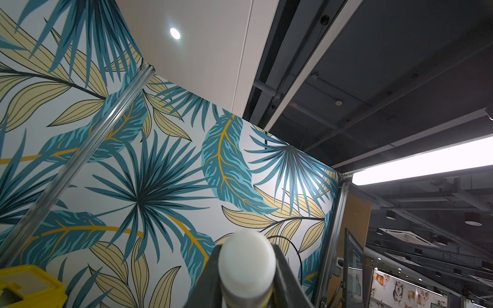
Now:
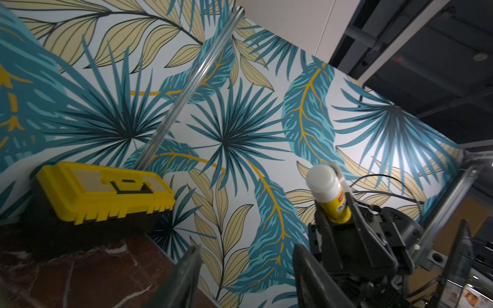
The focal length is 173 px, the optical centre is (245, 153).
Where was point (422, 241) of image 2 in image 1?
[329, 253]
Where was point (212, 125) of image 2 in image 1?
[122, 184]
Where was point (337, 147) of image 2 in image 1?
[255, 185]
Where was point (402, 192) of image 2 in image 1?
[309, 214]
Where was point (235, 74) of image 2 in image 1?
[148, 126]
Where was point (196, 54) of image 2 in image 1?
[97, 108]
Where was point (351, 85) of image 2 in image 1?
[256, 131]
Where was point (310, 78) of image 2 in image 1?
[223, 127]
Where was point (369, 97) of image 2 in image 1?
[271, 141]
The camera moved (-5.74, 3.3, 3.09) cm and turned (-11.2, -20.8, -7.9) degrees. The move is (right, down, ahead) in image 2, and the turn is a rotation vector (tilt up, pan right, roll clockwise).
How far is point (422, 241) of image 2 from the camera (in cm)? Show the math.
Match in image 1: (329, 253)
Lens distortion: small, but non-square pixels can throw off triangulation
Depth by eye ≈ 58.4 cm
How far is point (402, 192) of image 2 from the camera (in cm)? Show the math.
Match in image 1: (309, 214)
Lens distortion: small
Corrected for the turn = (309, 214) rotated by (11.2, 20.8, 7.9) degrees = (379, 201)
Disparity in x = 379 - 402 = -23 px
Pixels from centre = 379 - 245 = 134 px
Depth = (focal length · move right - pixels from centre · move ahead) / disparity = (173 · (-5.74) - 134 · 3.09) / (-23) = (-993.02 - 414.06) / (-23) = -1407.08 / (-23) = 61.2 cm
